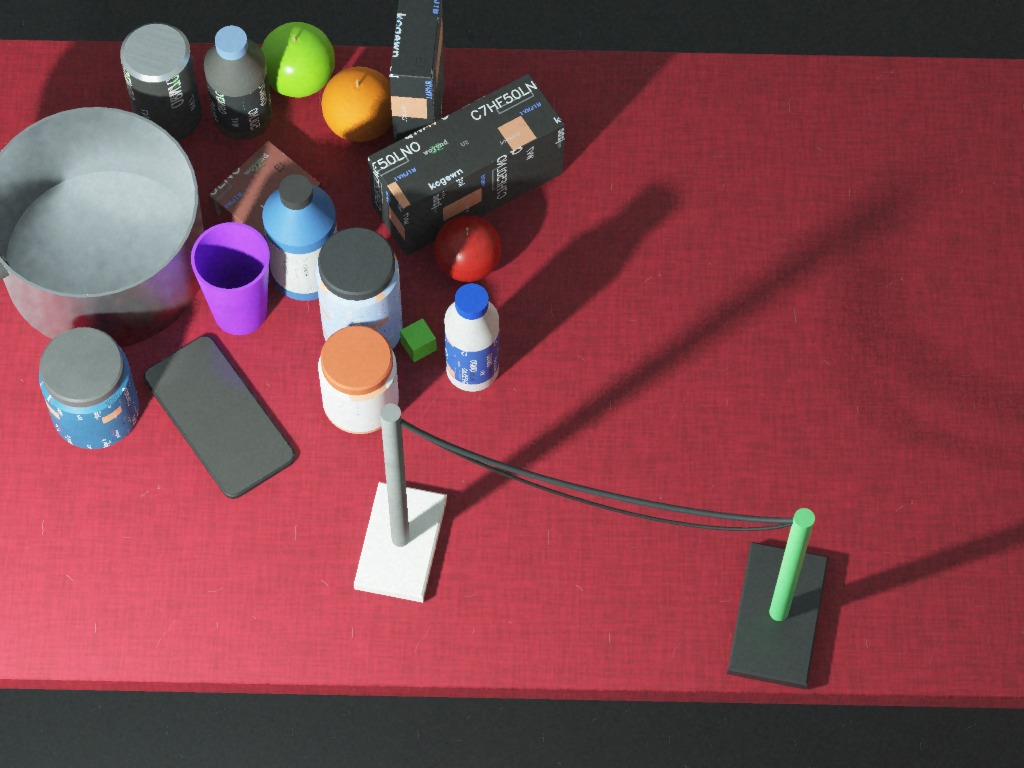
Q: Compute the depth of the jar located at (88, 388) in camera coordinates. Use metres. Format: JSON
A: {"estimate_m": 2.47}
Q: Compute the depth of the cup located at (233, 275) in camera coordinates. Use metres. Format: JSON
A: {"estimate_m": 2.61}
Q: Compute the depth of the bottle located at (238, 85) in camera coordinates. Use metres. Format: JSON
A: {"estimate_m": 2.62}
